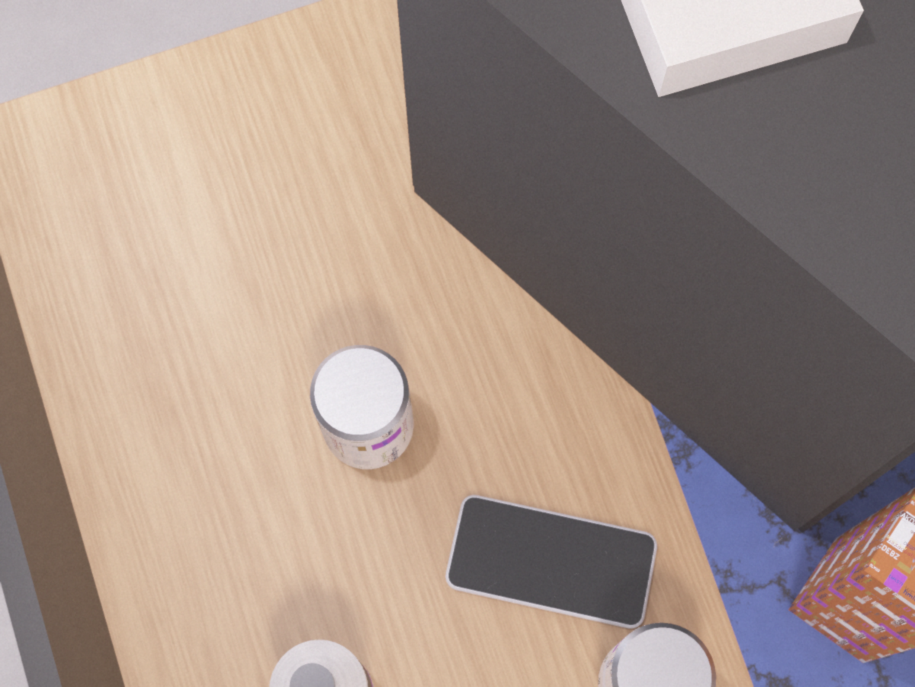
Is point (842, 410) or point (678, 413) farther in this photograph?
point (678, 413)

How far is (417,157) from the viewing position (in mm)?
1160

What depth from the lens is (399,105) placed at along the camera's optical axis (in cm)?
126.5

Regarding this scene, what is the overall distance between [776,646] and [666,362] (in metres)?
0.246

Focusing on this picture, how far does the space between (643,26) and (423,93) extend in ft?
0.865

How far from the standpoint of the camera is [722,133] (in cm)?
80.8

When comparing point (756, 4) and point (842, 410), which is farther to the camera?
point (842, 410)

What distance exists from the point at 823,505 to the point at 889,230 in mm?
322

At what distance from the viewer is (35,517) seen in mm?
1021

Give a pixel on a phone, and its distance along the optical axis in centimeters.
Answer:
[552,561], 114.3 centimeters

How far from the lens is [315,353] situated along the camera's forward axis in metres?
1.201

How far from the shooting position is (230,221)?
123.5 cm

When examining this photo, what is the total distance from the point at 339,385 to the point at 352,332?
0.133m

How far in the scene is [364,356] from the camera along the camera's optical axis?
1.086 metres

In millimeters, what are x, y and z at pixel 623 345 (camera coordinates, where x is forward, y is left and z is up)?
(1126, -128, -1)

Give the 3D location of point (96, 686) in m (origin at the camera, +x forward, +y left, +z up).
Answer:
(1.029, 0.255, -0.242)

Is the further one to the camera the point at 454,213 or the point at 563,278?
the point at 454,213

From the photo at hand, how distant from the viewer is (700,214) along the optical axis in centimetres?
83.4
